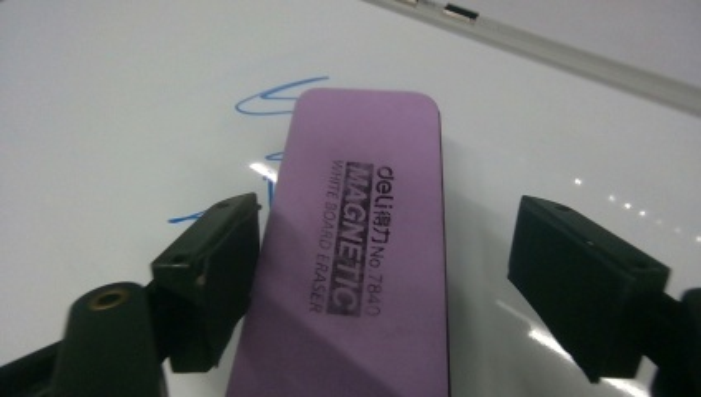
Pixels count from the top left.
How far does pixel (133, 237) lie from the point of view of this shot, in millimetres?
~133 mm
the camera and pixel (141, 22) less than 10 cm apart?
no
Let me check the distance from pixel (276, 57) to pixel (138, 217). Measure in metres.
~0.100 m
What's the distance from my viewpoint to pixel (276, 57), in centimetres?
~18.0 cm
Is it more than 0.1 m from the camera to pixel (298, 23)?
yes
